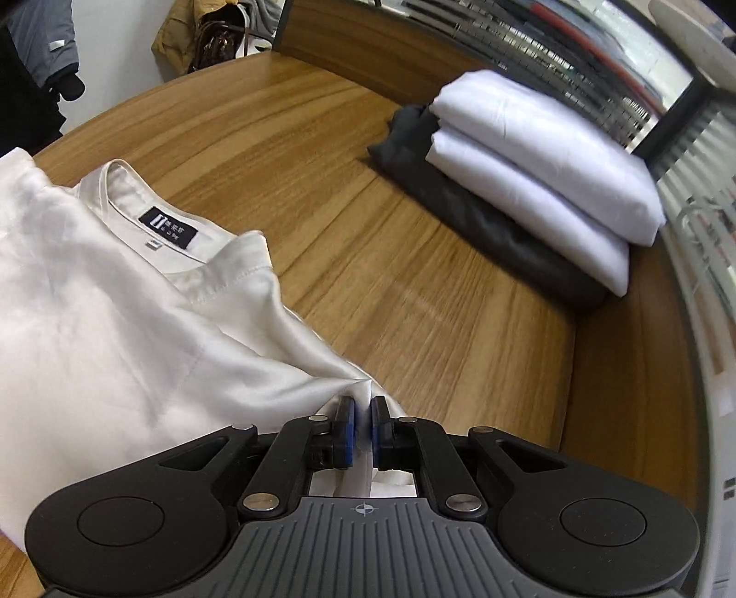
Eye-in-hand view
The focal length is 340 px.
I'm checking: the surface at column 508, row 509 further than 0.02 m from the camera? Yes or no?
Yes
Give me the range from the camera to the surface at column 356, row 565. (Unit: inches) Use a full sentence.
From the viewpoint of this photo, the surface at column 356, row 565 is 1.6 in away.
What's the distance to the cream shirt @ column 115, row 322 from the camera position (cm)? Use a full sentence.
The camera is separated from the cream shirt @ column 115, row 322 by 16.9 cm.
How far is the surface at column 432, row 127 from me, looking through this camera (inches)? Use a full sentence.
The range from the camera to the surface at column 432, row 127 is 13.5 in.
